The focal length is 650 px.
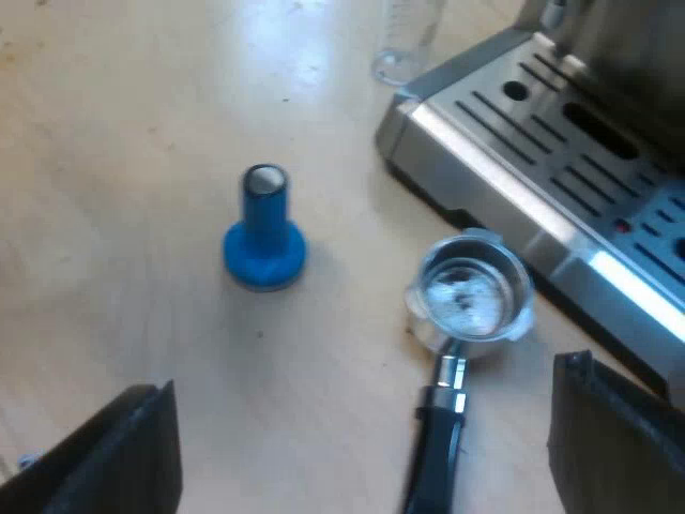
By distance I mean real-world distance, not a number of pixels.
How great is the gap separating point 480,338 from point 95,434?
24.8cm

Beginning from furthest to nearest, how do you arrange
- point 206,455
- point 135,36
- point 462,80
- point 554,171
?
1. point 135,36
2. point 462,80
3. point 554,171
4. point 206,455

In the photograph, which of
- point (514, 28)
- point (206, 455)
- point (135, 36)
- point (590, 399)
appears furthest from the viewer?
point (135, 36)

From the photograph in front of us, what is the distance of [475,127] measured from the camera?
0.40 m

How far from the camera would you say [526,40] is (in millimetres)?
456

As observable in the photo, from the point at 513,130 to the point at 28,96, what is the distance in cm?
32.7

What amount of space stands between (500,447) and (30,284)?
0.28 meters

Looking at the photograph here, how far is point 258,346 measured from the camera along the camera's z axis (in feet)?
1.21

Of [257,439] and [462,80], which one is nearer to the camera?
[257,439]

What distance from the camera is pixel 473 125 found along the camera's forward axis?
40.3cm

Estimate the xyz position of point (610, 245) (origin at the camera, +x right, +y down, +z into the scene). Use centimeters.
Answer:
(14.2, -1.3, 36.2)

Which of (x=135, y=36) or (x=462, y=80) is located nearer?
(x=462, y=80)

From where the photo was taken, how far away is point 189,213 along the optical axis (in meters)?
0.41

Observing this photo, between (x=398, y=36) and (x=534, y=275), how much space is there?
19.7 cm

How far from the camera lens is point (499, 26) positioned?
21.89 inches

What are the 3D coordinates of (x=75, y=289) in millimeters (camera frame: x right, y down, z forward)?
(-158, 12, 376)

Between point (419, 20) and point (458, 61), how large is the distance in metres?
0.04

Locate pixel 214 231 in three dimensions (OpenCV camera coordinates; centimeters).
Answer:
(-8.6, -2.3, 40.8)

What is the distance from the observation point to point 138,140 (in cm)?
44.3

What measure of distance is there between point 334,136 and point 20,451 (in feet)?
0.90

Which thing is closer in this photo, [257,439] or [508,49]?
[257,439]

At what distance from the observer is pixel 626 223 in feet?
1.22

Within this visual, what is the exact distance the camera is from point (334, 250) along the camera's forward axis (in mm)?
410
